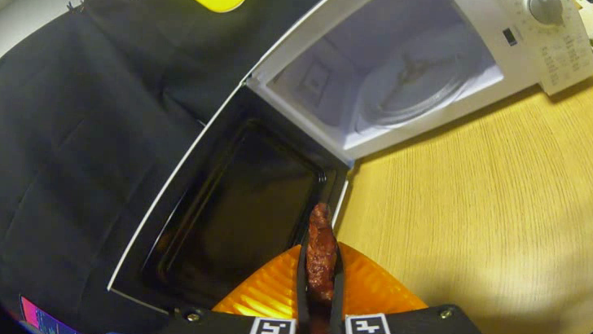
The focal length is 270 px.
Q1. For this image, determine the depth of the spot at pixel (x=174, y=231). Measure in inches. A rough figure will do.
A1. 10 in

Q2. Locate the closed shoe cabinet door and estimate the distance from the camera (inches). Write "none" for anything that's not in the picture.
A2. none

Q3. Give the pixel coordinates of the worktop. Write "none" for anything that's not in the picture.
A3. (x=524, y=197)

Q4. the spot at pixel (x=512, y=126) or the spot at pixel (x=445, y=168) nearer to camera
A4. The spot at pixel (x=512, y=126)

